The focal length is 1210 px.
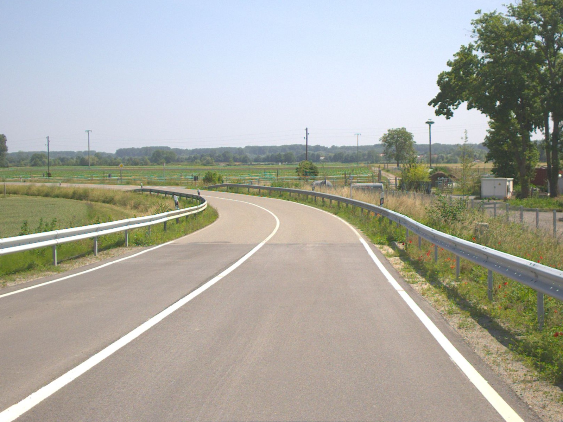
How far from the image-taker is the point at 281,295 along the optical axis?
17822 millimetres

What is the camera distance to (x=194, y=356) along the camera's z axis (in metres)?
11.2

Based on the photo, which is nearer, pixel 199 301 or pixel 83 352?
pixel 83 352

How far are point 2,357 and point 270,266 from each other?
13545 mm

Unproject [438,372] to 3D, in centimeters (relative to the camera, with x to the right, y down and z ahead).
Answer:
(138, 141, 1056)

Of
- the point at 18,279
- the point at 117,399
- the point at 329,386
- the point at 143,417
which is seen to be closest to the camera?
the point at 143,417

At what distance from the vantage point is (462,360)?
11266mm

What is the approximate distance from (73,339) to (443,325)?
4.53m

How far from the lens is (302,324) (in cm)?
1405

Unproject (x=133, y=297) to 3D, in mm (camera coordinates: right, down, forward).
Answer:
(-2159, 1252, 17604)

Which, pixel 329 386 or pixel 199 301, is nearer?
pixel 329 386

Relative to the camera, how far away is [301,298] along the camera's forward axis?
57.7ft

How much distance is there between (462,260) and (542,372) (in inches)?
498

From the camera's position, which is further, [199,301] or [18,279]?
[18,279]

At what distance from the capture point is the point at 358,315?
15151 mm

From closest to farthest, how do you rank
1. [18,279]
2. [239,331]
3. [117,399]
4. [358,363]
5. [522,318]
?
[117,399] → [358,363] → [239,331] → [522,318] → [18,279]

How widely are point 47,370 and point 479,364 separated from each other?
389cm

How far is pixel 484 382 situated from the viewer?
9.93 meters

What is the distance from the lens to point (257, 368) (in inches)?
414

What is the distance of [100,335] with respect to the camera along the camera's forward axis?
41.8 ft

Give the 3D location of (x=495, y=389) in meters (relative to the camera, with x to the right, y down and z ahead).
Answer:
(1.71, 1.41, 9.62)

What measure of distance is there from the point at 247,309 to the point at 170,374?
5.59m

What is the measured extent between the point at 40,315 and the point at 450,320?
5.15 metres
